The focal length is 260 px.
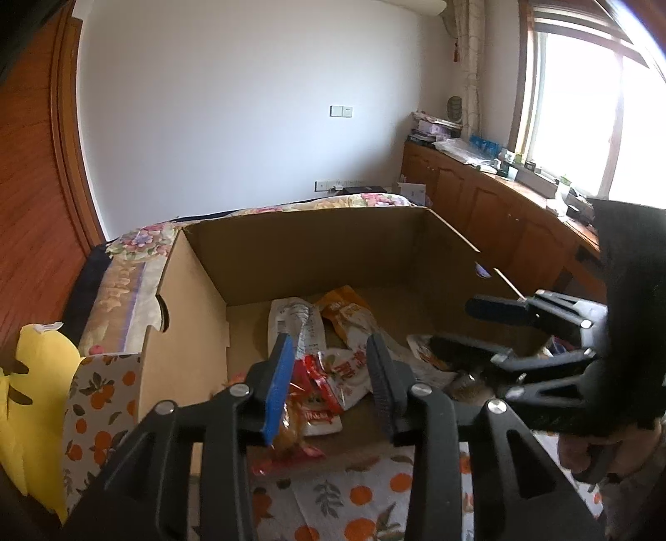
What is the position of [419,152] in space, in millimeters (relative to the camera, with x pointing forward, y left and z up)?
(1739, -684, 955)

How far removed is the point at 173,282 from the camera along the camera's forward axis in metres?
0.188

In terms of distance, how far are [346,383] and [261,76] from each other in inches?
69.99

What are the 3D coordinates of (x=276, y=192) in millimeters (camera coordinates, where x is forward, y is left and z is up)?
(1824, 414, 625)

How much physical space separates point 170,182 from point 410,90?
6.372 ft

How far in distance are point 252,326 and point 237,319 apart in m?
0.023

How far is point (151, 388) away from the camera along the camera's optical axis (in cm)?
11.3

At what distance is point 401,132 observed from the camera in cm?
180.6

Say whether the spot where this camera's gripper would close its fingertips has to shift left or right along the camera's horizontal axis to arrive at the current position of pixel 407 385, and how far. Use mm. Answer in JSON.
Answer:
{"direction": "right", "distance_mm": 27}

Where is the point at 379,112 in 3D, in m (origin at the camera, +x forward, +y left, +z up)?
(1.645, -0.368, 1.250)

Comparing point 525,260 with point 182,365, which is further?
point 525,260

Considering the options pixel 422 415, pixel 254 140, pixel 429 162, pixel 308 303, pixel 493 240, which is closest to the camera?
pixel 422 415

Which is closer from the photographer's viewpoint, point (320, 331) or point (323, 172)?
point (320, 331)

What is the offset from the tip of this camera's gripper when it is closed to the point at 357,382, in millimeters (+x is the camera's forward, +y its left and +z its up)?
(108, -26, -71)

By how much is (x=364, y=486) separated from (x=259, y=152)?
1.836 m

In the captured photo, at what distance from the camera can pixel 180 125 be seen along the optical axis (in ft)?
4.091

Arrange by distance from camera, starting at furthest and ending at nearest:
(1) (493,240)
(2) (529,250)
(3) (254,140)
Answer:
(3) (254,140)
(1) (493,240)
(2) (529,250)

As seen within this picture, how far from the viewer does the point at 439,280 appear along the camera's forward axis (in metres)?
0.299

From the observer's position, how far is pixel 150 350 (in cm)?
12.9

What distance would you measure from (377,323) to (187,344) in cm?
21.8

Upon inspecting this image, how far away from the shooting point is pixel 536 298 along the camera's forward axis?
159mm

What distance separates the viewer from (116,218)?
4.619ft

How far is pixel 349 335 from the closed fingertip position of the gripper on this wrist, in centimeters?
14.5

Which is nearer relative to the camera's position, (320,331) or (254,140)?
(320,331)

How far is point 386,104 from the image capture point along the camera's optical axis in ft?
5.294

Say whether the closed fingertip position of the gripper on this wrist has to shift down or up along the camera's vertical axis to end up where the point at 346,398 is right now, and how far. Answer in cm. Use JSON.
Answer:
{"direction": "down", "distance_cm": 8.4}

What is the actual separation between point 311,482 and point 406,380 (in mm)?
169
